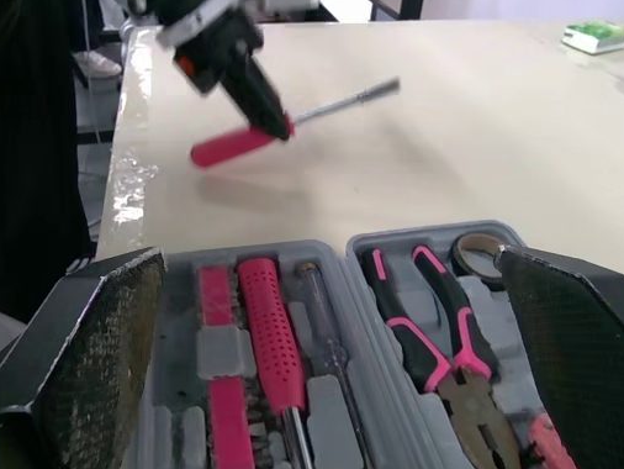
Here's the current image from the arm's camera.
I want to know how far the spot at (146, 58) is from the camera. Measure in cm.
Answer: Somewhere near 58.8 cm.
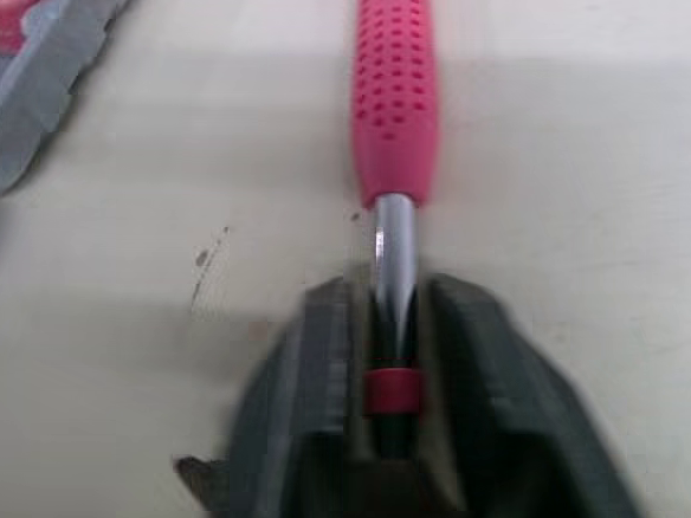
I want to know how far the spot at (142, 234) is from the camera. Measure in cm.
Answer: Somewhere near 11.4 cm.
